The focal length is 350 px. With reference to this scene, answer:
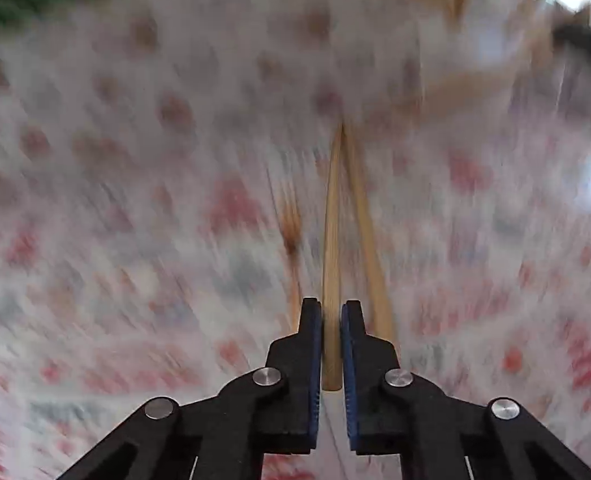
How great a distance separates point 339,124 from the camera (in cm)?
28.5

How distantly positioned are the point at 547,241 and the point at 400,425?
0.676ft

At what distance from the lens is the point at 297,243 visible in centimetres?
20.7

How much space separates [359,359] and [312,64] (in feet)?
0.803

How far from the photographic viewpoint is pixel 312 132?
27.8 cm

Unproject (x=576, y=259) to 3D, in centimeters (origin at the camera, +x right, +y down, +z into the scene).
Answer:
(19.6, 1.7, 18.6)

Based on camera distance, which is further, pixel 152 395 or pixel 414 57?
pixel 414 57

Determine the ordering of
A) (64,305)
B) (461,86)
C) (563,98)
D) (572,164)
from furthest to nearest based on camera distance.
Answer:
(563,98), (572,164), (461,86), (64,305)

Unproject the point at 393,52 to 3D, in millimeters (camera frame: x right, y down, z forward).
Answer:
(83, -164, 263)

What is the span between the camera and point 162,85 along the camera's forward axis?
0.780 feet

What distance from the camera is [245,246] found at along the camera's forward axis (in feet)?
0.681

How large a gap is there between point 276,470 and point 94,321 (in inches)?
5.07

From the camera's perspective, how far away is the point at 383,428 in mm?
65

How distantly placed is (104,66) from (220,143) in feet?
0.382

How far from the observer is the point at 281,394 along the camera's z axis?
0.249 feet

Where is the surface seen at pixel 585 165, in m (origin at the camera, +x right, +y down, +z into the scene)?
(0.283, -0.070, 0.248)

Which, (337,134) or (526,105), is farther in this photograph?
(526,105)

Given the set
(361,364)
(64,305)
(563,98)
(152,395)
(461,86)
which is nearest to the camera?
(361,364)

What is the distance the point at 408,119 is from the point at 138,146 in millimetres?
242

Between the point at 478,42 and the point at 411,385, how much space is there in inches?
8.56

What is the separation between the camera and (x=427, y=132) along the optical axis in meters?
0.267

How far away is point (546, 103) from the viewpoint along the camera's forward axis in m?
0.317

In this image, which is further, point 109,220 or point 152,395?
point 109,220
